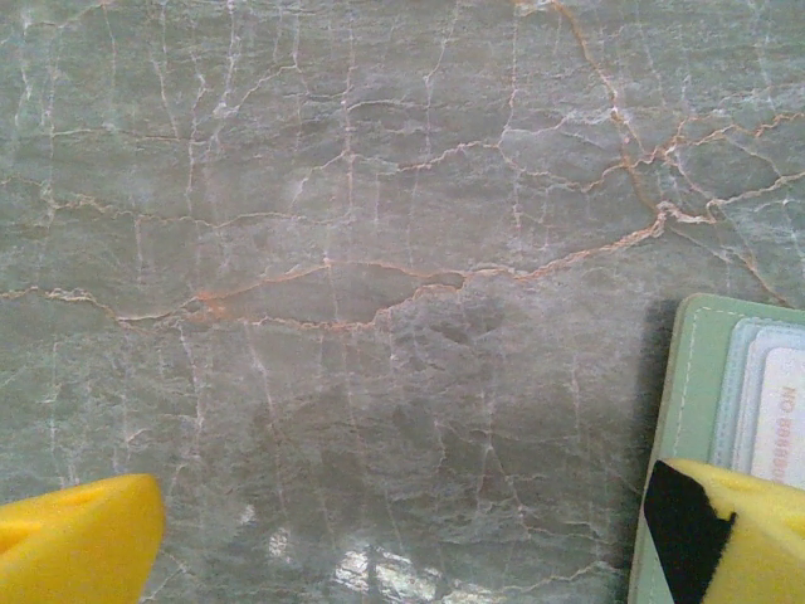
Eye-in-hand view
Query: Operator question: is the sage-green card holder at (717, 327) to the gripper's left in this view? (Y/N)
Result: N.
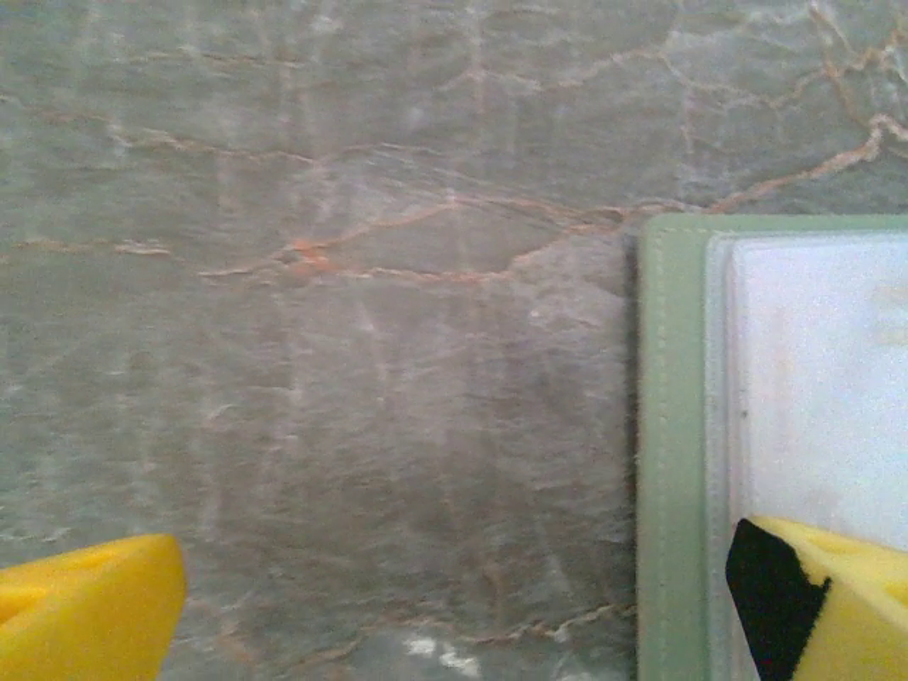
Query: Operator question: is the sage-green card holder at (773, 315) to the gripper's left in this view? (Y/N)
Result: N.
